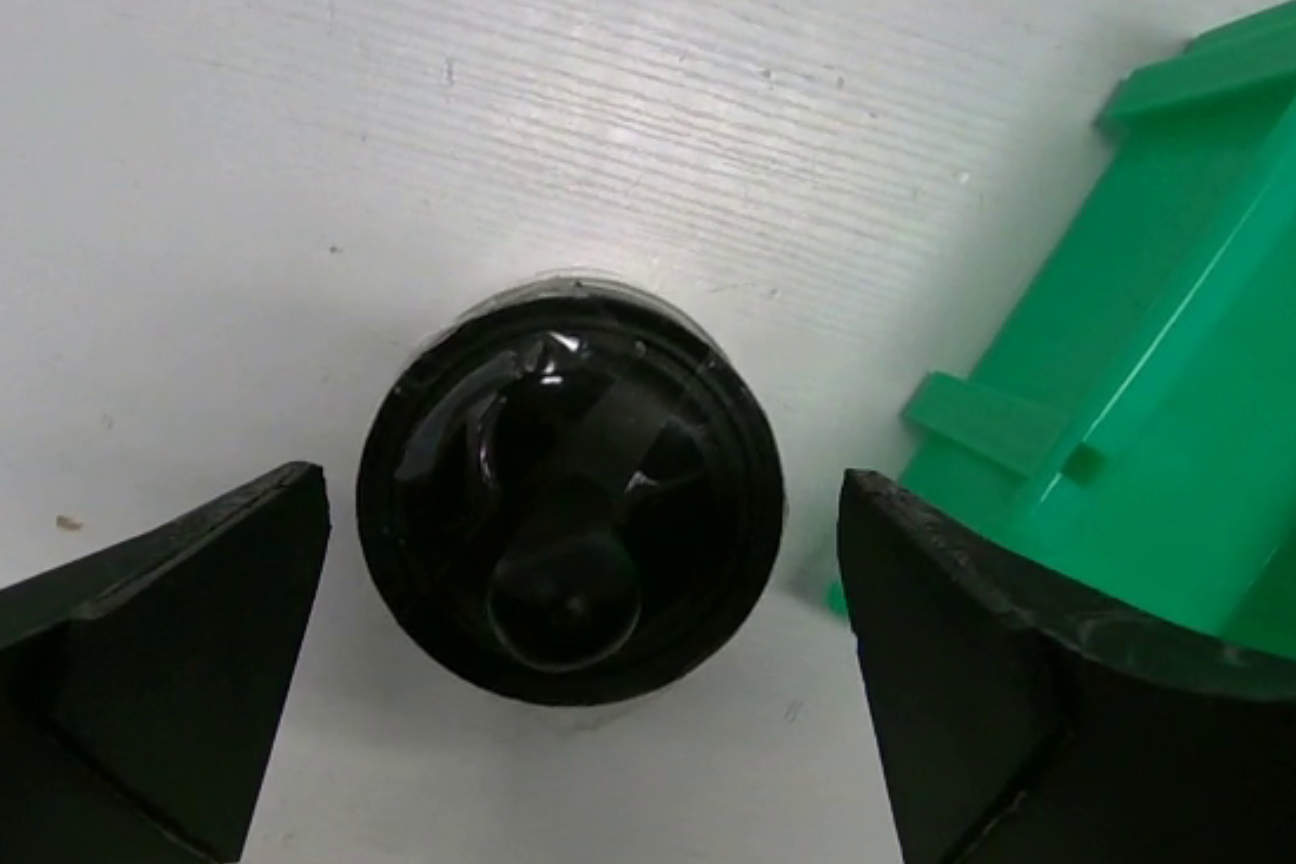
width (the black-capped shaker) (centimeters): 6.0
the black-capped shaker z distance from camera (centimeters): 11.1
